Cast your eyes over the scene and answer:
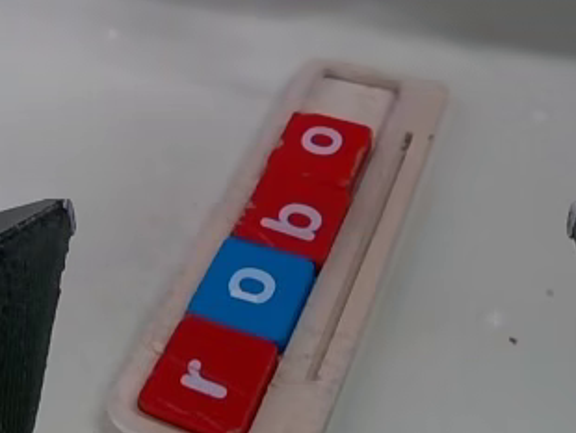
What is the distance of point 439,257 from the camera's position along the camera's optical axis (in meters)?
0.24

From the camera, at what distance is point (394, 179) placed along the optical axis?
25.7cm

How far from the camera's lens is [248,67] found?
297 millimetres

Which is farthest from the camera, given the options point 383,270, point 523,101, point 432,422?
point 523,101

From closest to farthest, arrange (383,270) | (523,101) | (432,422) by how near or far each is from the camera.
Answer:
1. (432,422)
2. (383,270)
3. (523,101)

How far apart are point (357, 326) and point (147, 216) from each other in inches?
3.16

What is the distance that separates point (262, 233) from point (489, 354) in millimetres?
77

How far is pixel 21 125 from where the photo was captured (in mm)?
276

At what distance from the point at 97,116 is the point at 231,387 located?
0.13 meters

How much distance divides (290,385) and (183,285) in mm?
47

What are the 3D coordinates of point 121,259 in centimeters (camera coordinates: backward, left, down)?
(-23.6, 5.4, 1.4)

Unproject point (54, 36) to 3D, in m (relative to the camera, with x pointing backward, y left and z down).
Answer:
(-0.309, 0.101, -0.078)

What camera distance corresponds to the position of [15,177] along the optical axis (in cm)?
25.8

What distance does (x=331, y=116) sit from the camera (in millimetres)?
278

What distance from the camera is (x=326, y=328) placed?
219 millimetres

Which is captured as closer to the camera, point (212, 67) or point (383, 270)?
point (383, 270)

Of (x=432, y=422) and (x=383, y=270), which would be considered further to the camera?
(x=383, y=270)

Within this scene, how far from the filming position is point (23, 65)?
29.7 centimetres

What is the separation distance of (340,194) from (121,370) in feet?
0.30

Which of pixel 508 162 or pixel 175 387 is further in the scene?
pixel 508 162

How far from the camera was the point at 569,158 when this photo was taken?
0.867 ft

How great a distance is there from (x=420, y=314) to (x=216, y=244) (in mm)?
68

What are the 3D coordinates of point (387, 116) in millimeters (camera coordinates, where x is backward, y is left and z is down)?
(-277, -37, -38)
